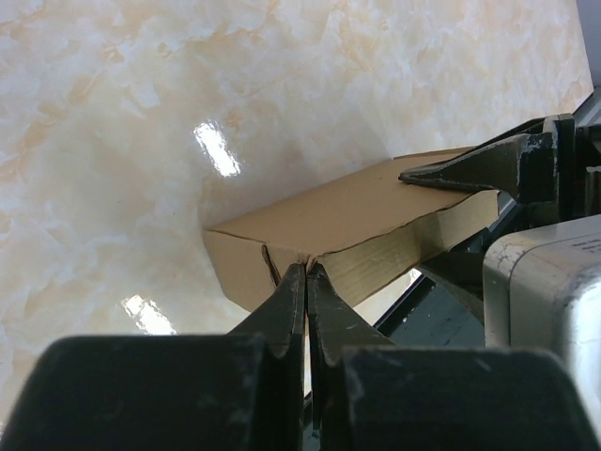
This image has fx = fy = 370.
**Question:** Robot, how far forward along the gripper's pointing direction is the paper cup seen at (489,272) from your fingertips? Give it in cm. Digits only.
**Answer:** no paper cup in view

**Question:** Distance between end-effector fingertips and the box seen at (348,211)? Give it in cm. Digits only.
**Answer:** 5.7

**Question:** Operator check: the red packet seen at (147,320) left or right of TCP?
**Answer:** red packet not found

